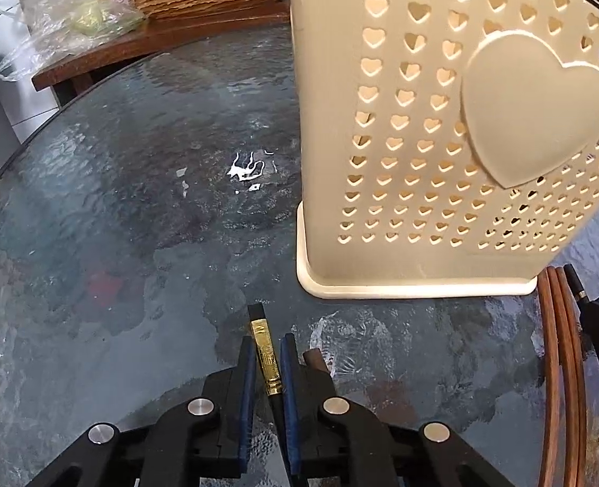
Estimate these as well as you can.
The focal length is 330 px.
Q: distance camera the point at (458, 241)
A: ~0.12 meters
Q: Work out how far the point at (226, 363) is from the point at (458, 241).
A: ~0.11 meters
Q: Determine whether the point at (62, 243) is located at a distance greater than 0.084 meters from the camera. (yes/no)
A: Yes
Q: Please tell me the depth of the point at (142, 70) as seen from the camera.
A: ~0.34 meters
